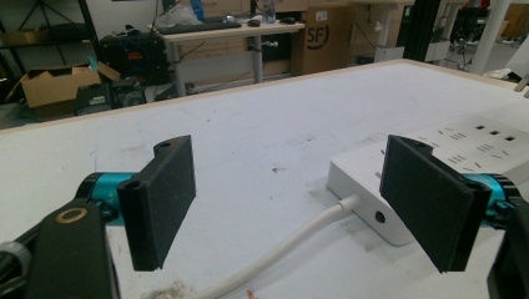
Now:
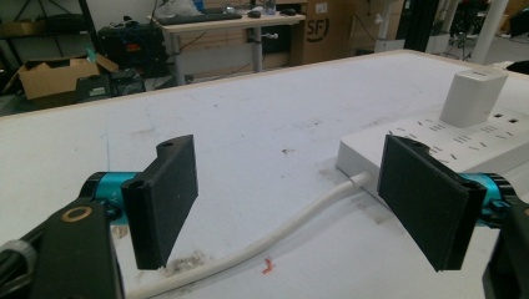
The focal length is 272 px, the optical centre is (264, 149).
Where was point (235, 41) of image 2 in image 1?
[235, 49]
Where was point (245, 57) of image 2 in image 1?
[245, 65]
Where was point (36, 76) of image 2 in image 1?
[38, 85]
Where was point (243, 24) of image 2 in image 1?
[243, 33]
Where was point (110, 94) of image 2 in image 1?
[110, 102]
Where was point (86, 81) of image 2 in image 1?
[87, 90]
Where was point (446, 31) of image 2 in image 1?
[446, 38]
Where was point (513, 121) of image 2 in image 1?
[509, 139]
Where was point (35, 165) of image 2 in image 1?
[20, 184]
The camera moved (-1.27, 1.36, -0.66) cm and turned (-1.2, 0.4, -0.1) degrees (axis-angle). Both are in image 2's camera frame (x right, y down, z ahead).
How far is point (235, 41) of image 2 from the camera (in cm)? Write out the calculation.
Same point in image 1: (235, 49)
Lens distortion: small
With the camera's turn undone = (235, 49) rotated by (1.2, -0.4, 0.1) degrees = (233, 42)
Parallax in x = 233 − 235 = -2 px, too small to triangulate
Depth by eye ≈ 229.0 cm
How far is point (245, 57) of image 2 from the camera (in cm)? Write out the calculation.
Same point in image 1: (245, 65)
Lens distortion: small
With the camera's turn undone = (245, 65) rotated by (1.2, -0.4, 0.1) degrees = (243, 59)
Parallax in x = 243 − 245 = -2 px, too small to triangulate
Depth by eye ≈ 202.9 cm
